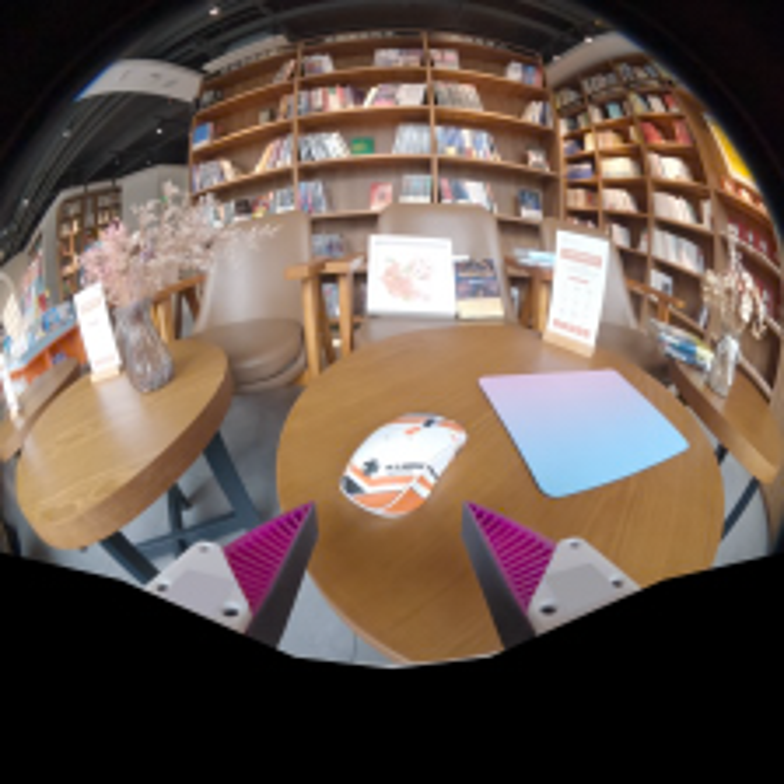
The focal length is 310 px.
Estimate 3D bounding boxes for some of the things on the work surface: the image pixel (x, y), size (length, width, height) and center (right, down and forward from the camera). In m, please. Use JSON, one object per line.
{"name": "white orange computer mouse", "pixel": [397, 467], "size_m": [0.110, 0.059, 0.034], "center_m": [0.012, 0.058, 0.250]}

